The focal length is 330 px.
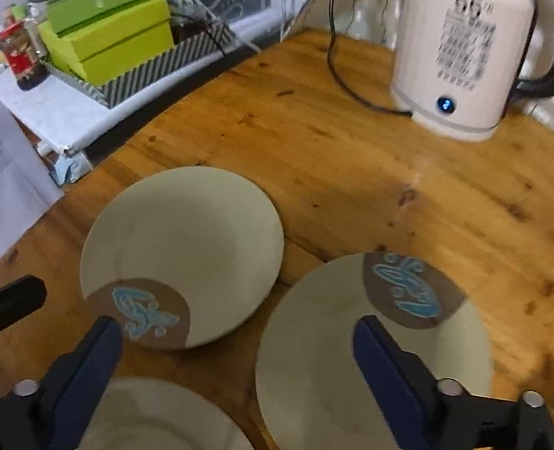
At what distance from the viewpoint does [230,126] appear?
32.1 centimetres

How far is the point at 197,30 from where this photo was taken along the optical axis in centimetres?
42.7

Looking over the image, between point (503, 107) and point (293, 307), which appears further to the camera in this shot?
point (503, 107)

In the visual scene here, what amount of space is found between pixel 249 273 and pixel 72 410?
0.505 ft

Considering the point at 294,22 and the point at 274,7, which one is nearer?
the point at 294,22

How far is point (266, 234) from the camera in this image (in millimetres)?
224

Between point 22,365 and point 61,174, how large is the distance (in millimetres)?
601

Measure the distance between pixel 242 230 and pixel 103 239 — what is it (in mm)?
109

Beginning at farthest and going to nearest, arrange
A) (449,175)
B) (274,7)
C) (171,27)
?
(274,7) → (171,27) → (449,175)

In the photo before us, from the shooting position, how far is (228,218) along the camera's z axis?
0.238m

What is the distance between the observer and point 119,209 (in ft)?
0.791

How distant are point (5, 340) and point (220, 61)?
471mm

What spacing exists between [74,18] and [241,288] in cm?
41.0

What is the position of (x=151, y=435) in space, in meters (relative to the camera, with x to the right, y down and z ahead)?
(-0.072, 0.128, 0.157)

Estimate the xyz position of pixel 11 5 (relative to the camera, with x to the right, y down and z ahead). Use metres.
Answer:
(-0.700, -0.625, 0.517)

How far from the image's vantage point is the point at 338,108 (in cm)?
33.6

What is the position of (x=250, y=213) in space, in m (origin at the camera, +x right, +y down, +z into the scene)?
(-0.019, -0.008, 0.236)

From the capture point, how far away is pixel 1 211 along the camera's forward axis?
2.760ft

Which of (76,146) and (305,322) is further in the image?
(76,146)

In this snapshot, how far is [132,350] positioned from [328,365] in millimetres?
129

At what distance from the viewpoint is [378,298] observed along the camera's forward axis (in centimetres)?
20.1

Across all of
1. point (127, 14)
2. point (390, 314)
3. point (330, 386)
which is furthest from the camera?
point (127, 14)

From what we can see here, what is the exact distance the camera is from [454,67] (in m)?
0.253
